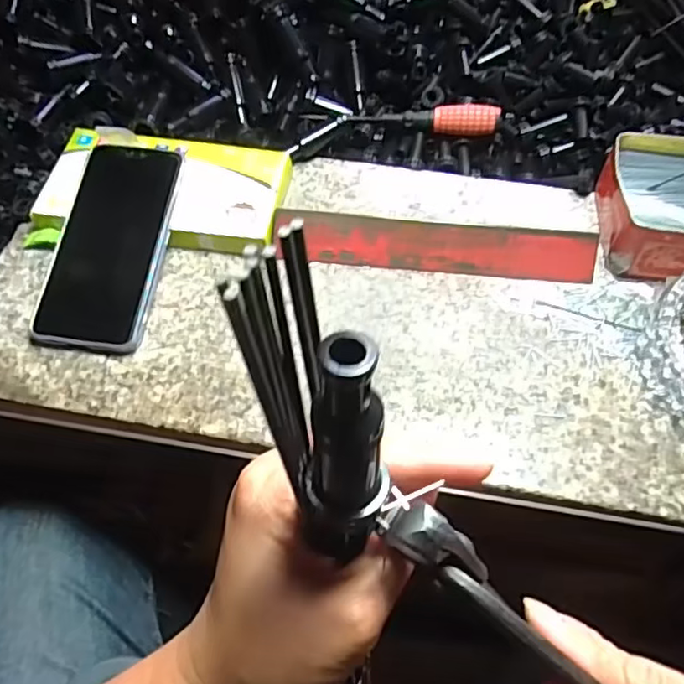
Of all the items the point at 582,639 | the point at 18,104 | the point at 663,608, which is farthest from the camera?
the point at 663,608

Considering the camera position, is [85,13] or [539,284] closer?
[539,284]

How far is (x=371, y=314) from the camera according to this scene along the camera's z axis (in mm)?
423

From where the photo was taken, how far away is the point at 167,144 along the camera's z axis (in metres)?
0.482

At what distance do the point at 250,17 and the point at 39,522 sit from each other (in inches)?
17.86

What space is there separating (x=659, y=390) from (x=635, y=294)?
0.251ft

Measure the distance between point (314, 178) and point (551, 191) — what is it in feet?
0.630

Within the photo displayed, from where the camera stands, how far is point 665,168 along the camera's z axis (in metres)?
0.456

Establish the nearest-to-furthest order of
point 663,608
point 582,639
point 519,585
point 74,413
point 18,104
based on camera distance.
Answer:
point 582,639 < point 74,413 < point 18,104 < point 663,608 < point 519,585

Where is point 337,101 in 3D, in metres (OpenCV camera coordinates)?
(-0.004, -0.217, 0.547)

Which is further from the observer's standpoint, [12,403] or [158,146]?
[158,146]

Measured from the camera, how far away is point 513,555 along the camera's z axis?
1.081 meters

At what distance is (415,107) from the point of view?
51.5 cm

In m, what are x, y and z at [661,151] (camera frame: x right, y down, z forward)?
(0.246, -0.147, 0.467)

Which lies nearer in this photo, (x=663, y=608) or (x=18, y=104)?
(x=18, y=104)

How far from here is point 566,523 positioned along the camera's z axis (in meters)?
1.036

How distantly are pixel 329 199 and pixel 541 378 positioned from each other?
216 mm

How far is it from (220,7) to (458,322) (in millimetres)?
350

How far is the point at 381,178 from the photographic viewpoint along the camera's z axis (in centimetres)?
49.7

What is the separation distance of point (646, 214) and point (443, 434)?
0.778 ft

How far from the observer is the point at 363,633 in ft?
0.610

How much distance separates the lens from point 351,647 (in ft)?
0.609

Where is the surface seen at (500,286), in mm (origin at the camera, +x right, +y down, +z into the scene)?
(114, -40, 437)
